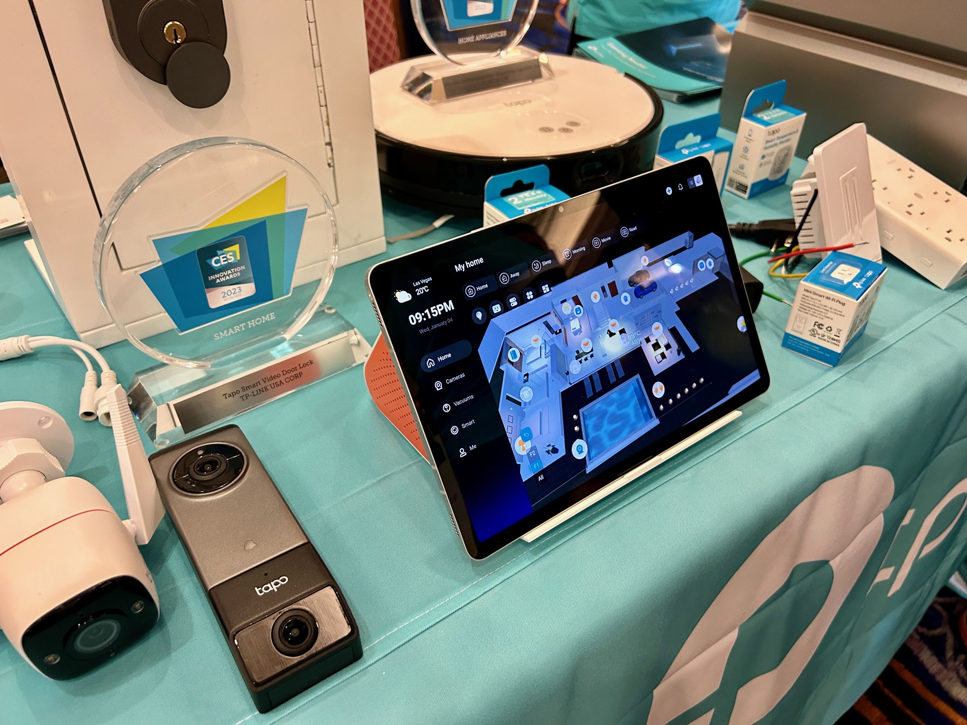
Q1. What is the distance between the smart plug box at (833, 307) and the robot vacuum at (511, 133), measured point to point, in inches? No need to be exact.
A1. That's roughly 14in.

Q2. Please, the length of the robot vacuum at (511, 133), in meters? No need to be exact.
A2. Maybe 0.29m.

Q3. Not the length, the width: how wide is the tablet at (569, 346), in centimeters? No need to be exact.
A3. Around 27cm across.

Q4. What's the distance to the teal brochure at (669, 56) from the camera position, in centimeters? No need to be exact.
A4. 127cm.

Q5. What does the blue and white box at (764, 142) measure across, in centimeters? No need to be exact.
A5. It's about 7cm across.

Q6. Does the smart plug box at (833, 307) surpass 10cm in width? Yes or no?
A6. no

